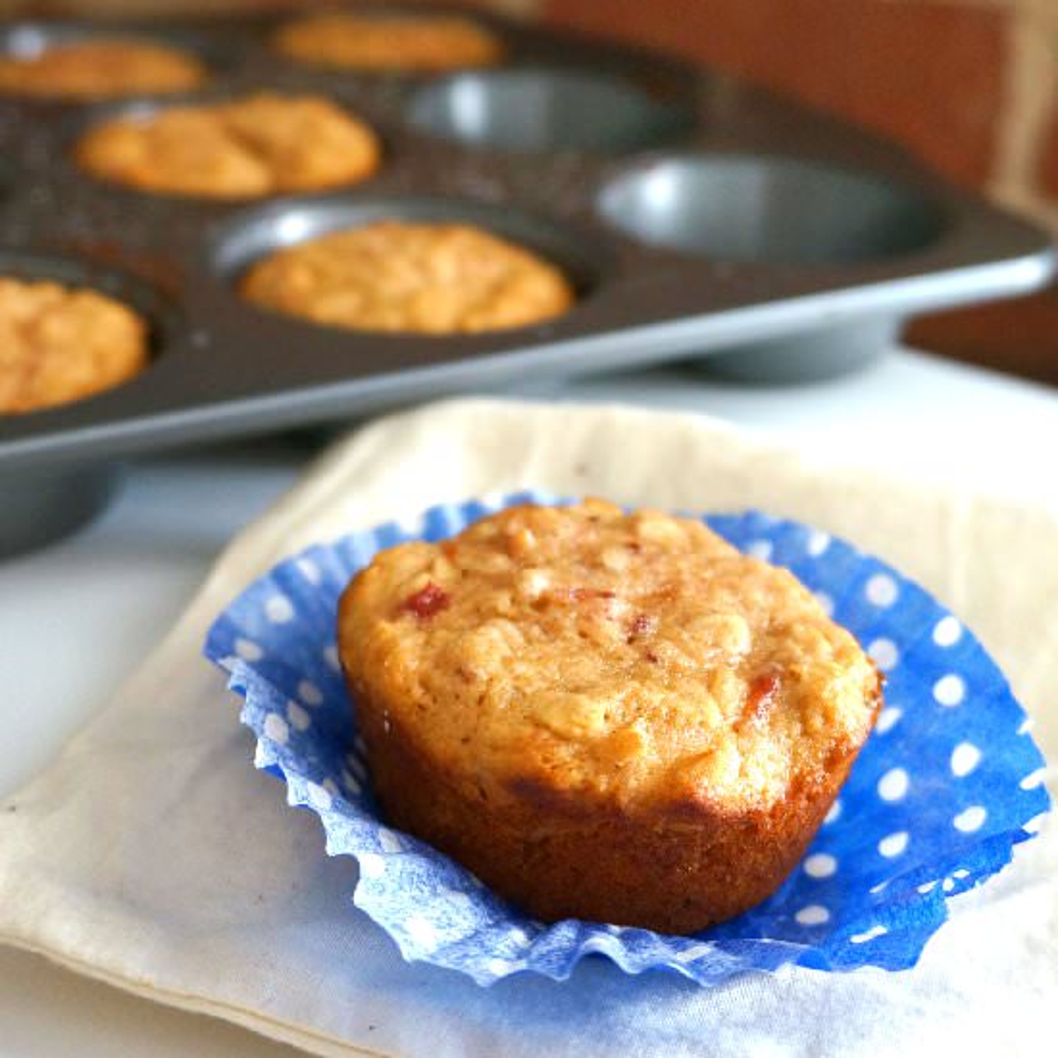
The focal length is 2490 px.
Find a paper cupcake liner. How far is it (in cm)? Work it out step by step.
Position in the image: (853, 862)
Edge pixels: (258, 741), (1049, 805)
Apparent size = √((1049 - 258)² + (805 - 741)²) = 794 px
Actual size ≈ 10.0 cm
Depth = focal length · actual size / apparent size = 2490 · 10.0 / 794 = 31.4 cm
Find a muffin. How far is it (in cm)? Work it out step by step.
Position in the image: (604, 712)
Edge pixels: (339, 643), (843, 774)
Apparent size = √((843 - 339)² + (774 - 643)²) = 521 px
Actual size ≈ 6.3 cm
Depth = focal length · actual size / apparent size = 2490 · 6.3 / 521 = 30.1 cm
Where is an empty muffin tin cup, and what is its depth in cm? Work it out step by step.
Position in the image: (768, 212)
Edge pixels: (599, 201), (941, 224)
Apparent size = √((941 - 599)² + (224 - 201)²) = 343 px
Actual size ≈ 7.3 cm
Depth = focal length · actual size / apparent size = 2490 · 7.3 / 343 = 53.0 cm
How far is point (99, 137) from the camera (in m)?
0.513
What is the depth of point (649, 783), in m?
0.290
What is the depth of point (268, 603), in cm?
33.6
